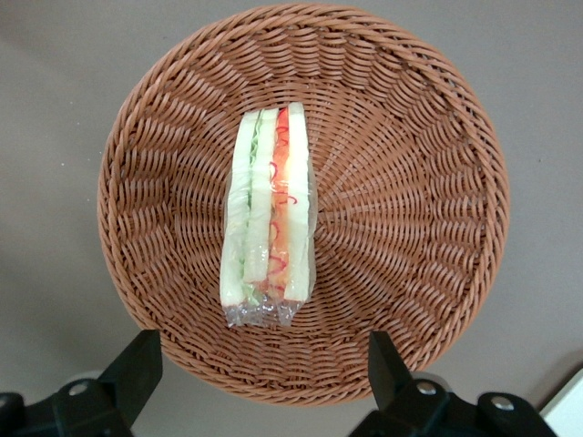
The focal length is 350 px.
What's the depth to the spot at pixel (223, 94)? Report lengths in millimetres. Return JSON.
=> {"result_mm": 272}
What's the z-distance of the basket located at (410, 199) from the camera? Report lengths in millimetres. Return JSON.
=> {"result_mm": 282}
Work out how far the spot at pixel (198, 162) is from the camera's viewpoint. Report lengths in millimetres. Return JSON.
=> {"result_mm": 288}
depth from camera for the spot at pixel (208, 420)
Report lengths in millimetres. Return JSON.
=> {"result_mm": 352}
Which would the camera see as farther away: the spot at pixel (163, 262) or the spot at pixel (314, 26)? Return JSON.
=> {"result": "spot at pixel (163, 262)"}
How far is the spot at pixel (208, 420) away from the basket located at (410, 199)? Report lengths in millimetres. Return JSON.
=> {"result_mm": 289}
Camera-wise, the spot at pixel (325, 31) or the spot at pixel (453, 259), which is closer? Return JSON.
=> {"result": "spot at pixel (325, 31)"}
